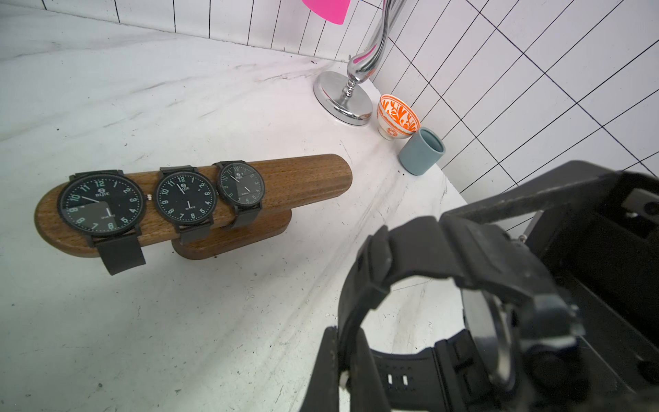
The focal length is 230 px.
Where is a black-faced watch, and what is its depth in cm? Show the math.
Location: (241, 187)
Endpoints: (220, 195), (264, 190)
Size in the image = √((264 - 220)² + (195 - 190)²) = 44 px
Actual size ≈ 3.7 cm
Distance from the camera = focal length × actual size / size in the image = 230 × 3.7 / 44 = 19.3 cm
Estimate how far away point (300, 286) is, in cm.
26.9
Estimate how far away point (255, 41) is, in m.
0.50
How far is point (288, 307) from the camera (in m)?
0.25
